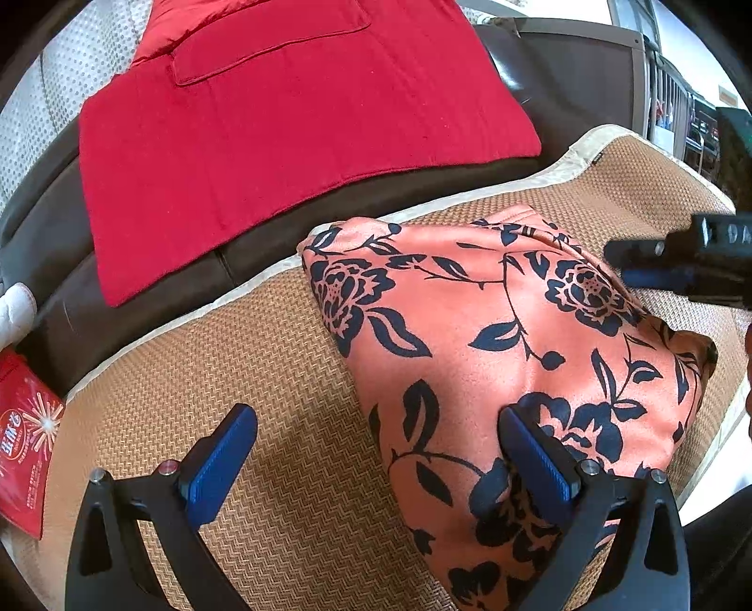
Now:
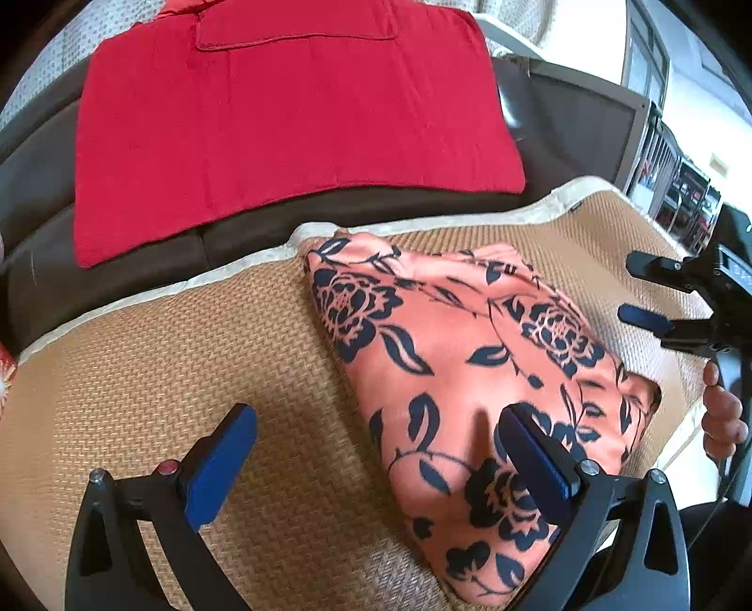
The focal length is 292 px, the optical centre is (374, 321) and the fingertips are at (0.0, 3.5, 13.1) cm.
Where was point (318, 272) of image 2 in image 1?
[313, 267]
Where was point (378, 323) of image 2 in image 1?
[366, 308]
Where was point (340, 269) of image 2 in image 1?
[333, 258]
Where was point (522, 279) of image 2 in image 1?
[543, 240]
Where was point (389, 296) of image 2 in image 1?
[380, 279]
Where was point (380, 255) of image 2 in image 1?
[376, 237]
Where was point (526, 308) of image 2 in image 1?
[551, 264]
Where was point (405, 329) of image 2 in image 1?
[397, 311]
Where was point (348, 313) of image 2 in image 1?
[339, 303]
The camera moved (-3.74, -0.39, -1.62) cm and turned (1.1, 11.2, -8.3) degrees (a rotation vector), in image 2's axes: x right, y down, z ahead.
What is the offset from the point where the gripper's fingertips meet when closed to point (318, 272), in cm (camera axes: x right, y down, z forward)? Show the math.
Match in image 1: (313, 267)
Lens distortion: small
With the camera's turn undone = (313, 267) rotated by (-1.1, -11.2, 8.3) degrees = (259, 257)
Shift in x = 259 - 318 = -59 px
Pixels from centre = 259 - 374 = -115 px
Depth = (focal length * move right - pixels from centre * move ahead) / shift = (292 * (-3.74) - (-115) * (-1.62)) / (-59) = (-1092.08 - 186.3) / (-59) = -1278.38 / (-59) = 21.7 cm
Right of the camera ≈ -4.3 cm
Down from the camera ≈ -3.7 cm
Offset = (right, down, depth) - fingertips = (-4.3, -3.7, 21.7) - (0.0, 3.5, 13.1) = (-4.3, -7.2, 8.6) cm
Between the fingers? no
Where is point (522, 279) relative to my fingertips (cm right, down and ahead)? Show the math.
Match in image 1: (543, 240)
Lens distortion: too large to triangulate
Depth ≈ 24.5 cm
Right of the camera ≈ 13.8 cm
Down from the camera ≈ -3.9 cm
Offset = (right, down, depth) - fingertips = (13.8, -3.9, 24.5) - (0.0, 3.5, 13.1) = (13.8, -7.4, 11.4) cm
Between the fingers? no
